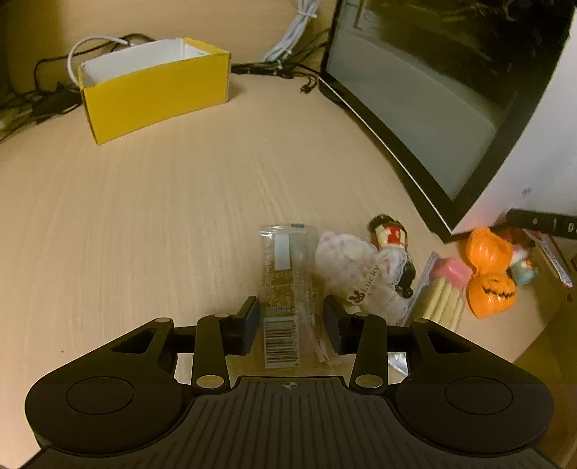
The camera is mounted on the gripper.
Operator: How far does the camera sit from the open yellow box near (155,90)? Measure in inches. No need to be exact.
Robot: 10
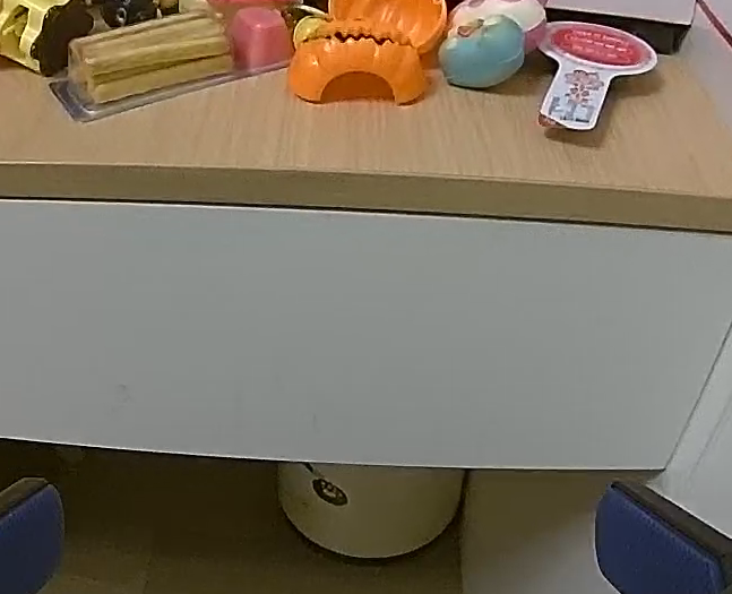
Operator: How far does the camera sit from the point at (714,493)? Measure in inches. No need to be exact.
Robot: 15
